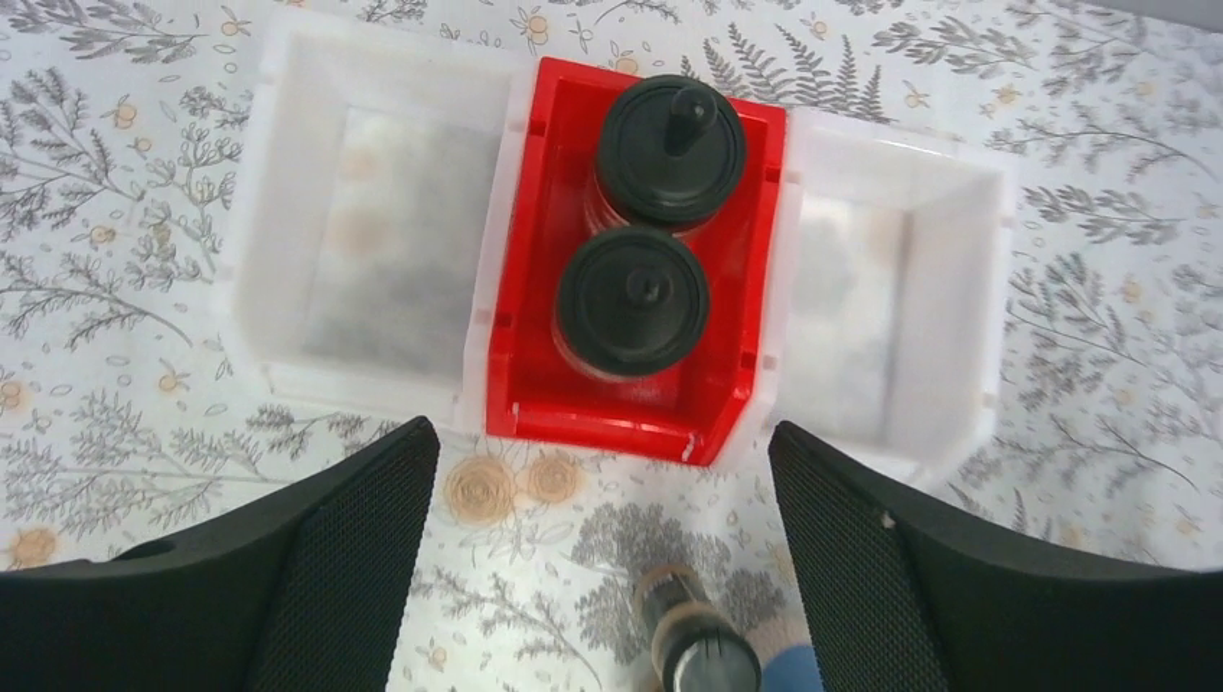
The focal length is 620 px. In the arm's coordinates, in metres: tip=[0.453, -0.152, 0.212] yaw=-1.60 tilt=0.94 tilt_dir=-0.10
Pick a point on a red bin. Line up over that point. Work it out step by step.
Red bin: at (620, 427)
Spot straight below the gripper: (575, 411)
Gap right in the image ≈ 0.022 m
Gap up in the image ≈ -0.008 m
Image right, in the arm's axes = (cos(yaw), sin(yaw)) = (cos(-1.60), sin(-1.60)) = (-0.029, -1.000)
Image up, in the arm's axes = (-sin(yaw), cos(yaw)) = (1.000, -0.029)
Move = gap right · image right + gap up · image up = 0.022 · (-0.029, -1.000) + (-0.008) · (1.000, -0.029) = (-0.009, -0.022) m
Target = tip + move = (0.453, -0.152) + (-0.009, -0.022) = (0.444, -0.174) m
Distance to move = √((-0.009)² + (-0.022)²) = 0.024 m
Lined up to begin with (within 0.02 m)? 0.024 ≥ 0.02, so no
